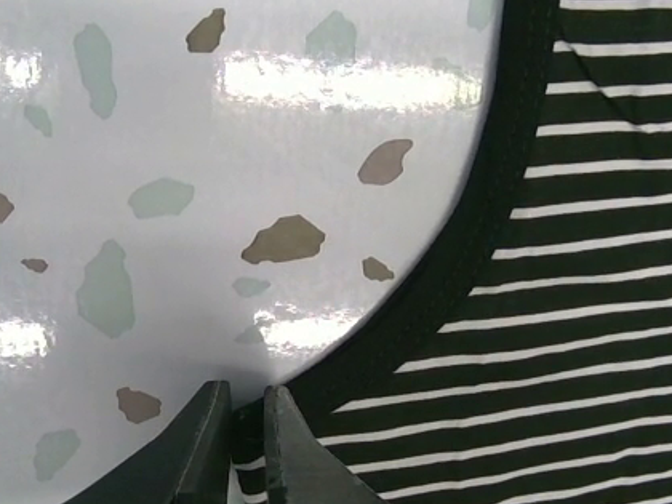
The depth of the spot at <652, 298> is 17.4cm.
The spot at <533, 112> and the spot at <652, 298> are 6.3cm apart.
In this image, the depth of the spot at <525, 367> is roughly 16.8cm.
Looking through the camera, the spot at <517, 255> is about 15.9cm away.
